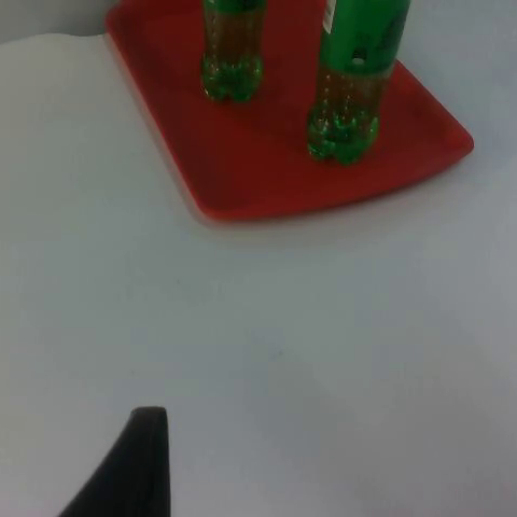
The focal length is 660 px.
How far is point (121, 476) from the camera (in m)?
0.090
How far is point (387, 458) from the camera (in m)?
0.413
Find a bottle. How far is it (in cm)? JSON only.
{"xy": [362, 29], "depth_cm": 48.4}
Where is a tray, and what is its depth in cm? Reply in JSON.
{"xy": [248, 169], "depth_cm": 57.9}
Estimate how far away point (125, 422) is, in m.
0.429
